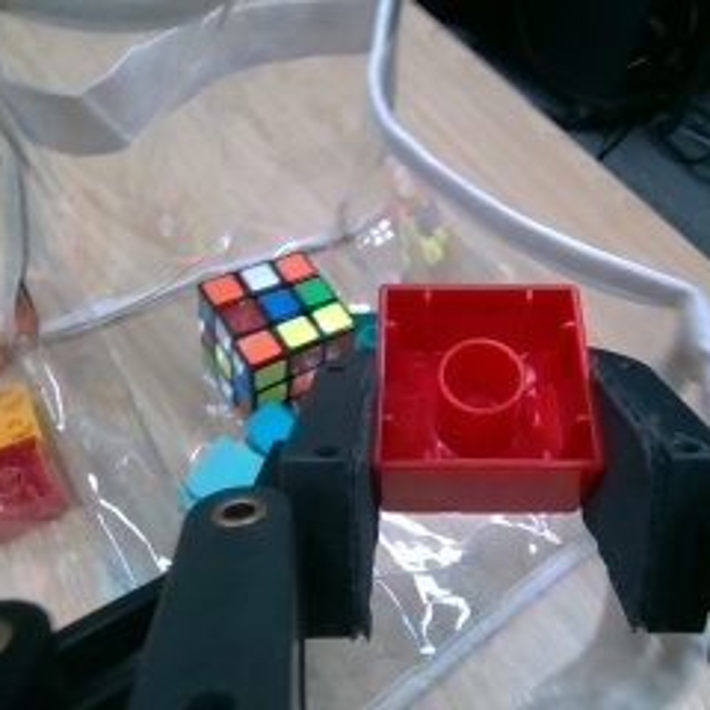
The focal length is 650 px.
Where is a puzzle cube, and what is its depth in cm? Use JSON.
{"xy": [276, 320], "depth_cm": 29.6}
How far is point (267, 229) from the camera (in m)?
0.409
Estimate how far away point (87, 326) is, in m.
0.335
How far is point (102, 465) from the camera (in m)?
0.296
